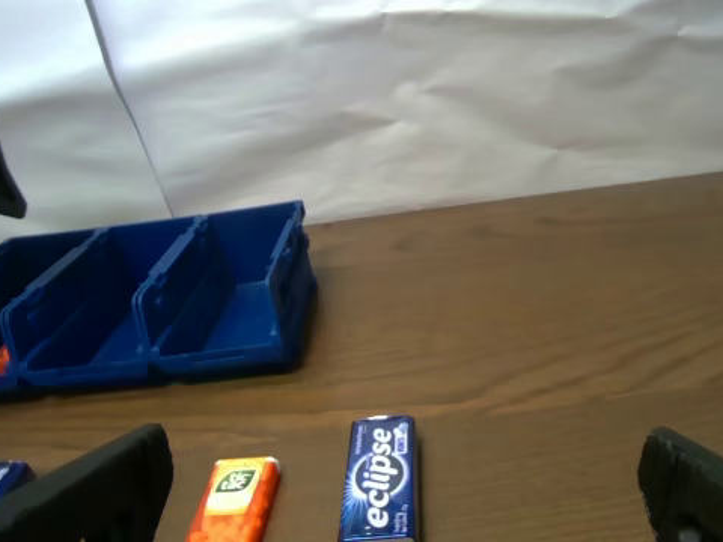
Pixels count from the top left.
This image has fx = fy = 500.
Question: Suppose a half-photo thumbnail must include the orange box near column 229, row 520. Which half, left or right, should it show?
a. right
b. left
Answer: b

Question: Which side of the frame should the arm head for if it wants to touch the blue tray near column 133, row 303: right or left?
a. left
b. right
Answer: a

